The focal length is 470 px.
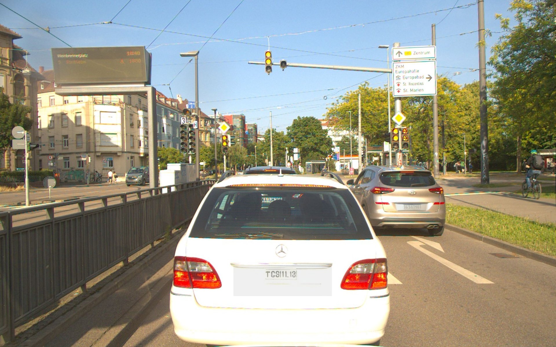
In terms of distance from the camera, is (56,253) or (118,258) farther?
(118,258)

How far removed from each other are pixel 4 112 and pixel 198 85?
3506 centimetres

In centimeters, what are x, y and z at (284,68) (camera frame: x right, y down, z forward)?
(9, -397, 1894)

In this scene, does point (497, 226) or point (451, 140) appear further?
point (451, 140)

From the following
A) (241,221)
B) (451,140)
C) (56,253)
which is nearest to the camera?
(241,221)

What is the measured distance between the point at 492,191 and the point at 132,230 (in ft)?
69.5

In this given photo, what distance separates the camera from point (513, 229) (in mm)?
10708

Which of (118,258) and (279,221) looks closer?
(279,221)

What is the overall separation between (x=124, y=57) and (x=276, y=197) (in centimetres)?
596

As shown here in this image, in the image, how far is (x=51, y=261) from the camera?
4.19 m

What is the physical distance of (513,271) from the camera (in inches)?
285

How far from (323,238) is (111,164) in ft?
239

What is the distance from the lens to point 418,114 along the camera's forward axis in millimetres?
50812

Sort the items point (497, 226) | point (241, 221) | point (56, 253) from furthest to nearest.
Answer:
point (497, 226), point (56, 253), point (241, 221)

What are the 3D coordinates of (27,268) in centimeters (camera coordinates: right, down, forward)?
(-206, 75, 378)

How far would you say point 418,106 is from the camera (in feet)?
145

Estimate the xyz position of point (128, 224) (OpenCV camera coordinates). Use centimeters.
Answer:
(-211, 70, 639)

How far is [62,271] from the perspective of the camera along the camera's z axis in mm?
4411

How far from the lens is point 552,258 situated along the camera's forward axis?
7.93m

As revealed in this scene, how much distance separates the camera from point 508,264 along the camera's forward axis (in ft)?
25.6

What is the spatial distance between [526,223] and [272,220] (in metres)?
9.92

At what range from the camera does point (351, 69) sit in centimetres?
1927

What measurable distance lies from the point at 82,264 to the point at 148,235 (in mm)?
2574
